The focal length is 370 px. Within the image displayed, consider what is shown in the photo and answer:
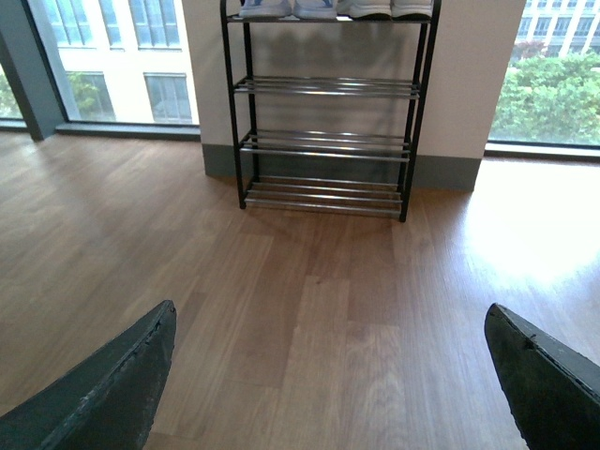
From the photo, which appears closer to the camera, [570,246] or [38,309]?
[38,309]

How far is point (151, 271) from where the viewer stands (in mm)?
893

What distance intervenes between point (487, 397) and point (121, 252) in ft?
2.859

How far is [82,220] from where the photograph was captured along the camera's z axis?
1.083m

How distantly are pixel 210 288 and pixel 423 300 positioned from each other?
471 mm

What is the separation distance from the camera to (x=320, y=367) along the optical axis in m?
0.672

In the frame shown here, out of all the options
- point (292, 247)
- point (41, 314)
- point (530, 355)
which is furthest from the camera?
point (292, 247)

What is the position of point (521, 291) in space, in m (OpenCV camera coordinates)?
(0.496, 0.138, 0.830)

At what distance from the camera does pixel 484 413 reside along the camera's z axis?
1.953 feet

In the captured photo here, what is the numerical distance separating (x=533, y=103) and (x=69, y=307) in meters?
1.604

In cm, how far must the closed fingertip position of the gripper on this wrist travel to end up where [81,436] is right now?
6.0

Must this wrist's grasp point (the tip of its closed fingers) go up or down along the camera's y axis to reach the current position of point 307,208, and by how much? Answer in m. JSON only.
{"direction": "up", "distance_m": 0.086}

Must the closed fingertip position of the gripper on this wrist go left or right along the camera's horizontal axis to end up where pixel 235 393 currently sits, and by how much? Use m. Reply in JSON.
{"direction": "left", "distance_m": 0.118}

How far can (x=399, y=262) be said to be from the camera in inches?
36.22

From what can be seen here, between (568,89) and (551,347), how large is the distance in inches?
64.27

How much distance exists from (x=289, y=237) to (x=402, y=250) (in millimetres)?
299

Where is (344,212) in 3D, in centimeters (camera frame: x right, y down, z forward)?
(13.2, -5.1, 112.2)

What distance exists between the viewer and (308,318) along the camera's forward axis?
0.767 meters

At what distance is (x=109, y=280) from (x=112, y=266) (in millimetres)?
52

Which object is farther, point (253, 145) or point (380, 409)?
point (253, 145)

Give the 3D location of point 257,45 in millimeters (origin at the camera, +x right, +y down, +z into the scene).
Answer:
(-124, -531, 1072)

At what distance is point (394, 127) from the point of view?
3.802 ft

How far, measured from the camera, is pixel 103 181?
4.248 feet

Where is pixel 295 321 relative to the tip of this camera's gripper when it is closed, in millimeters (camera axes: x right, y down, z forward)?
(-17, 165, 663)

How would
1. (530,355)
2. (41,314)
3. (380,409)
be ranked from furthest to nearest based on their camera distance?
(41,314)
(380,409)
(530,355)

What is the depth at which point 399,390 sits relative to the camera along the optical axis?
2.071 ft

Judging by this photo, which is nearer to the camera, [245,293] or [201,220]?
[245,293]
